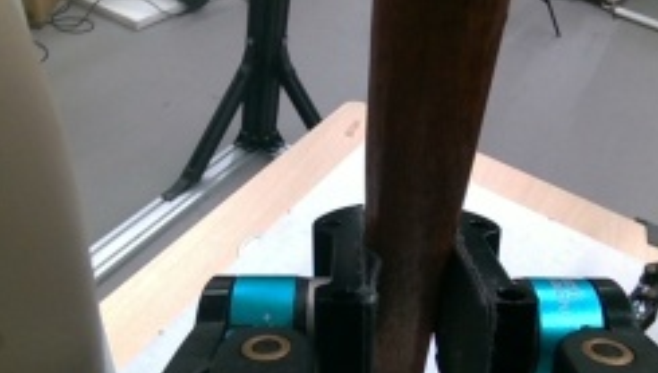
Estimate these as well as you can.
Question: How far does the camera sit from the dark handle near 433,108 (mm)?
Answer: 73 millimetres or so.

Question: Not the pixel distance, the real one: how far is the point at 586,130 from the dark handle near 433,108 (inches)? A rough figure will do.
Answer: Roughly 92 inches.

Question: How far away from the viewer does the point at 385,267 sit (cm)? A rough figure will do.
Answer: Estimated at 9 centimetres.

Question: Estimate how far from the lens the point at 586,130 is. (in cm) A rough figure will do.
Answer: Somewhere near 220 centimetres.

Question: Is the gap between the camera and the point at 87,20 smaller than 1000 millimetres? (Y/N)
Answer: N

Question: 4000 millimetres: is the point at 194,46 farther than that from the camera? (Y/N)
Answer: N

